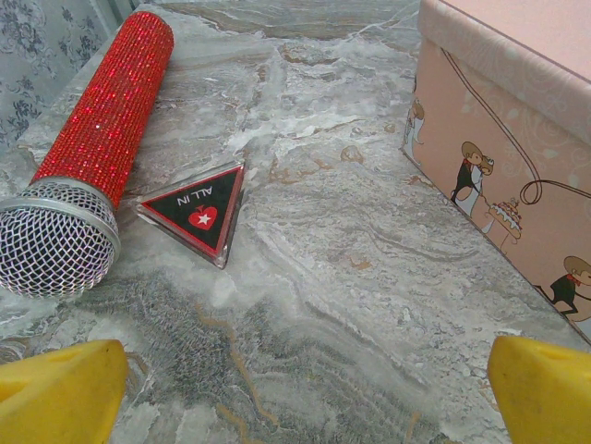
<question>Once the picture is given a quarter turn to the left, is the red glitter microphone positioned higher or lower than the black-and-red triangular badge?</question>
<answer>Lower.</answer>
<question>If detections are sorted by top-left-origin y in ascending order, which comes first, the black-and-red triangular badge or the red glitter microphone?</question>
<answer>The red glitter microphone.</answer>
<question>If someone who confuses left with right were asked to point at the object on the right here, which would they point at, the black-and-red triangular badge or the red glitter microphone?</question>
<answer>The red glitter microphone.</answer>
